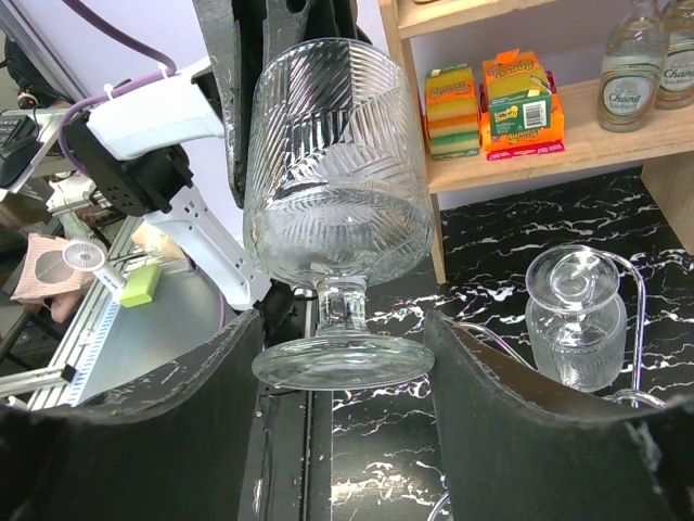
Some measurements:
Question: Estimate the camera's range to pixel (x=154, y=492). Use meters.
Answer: 0.06 m.

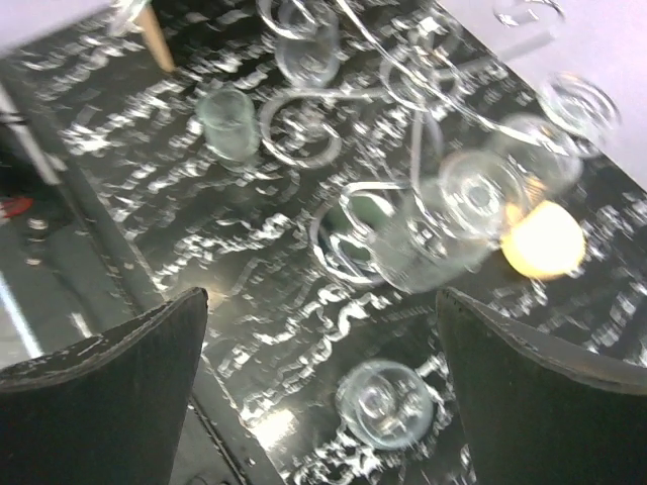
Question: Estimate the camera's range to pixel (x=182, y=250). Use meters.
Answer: 0.57 m.

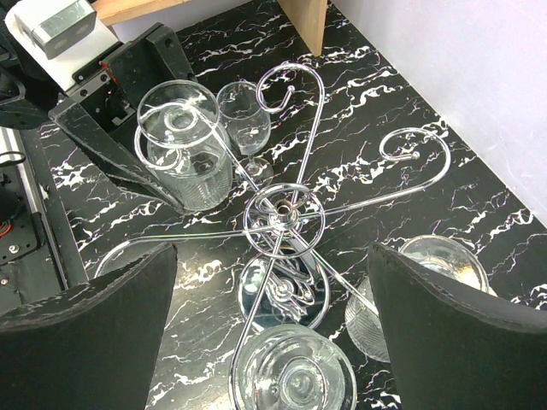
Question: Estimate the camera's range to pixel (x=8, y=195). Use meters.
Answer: 0.57 m.

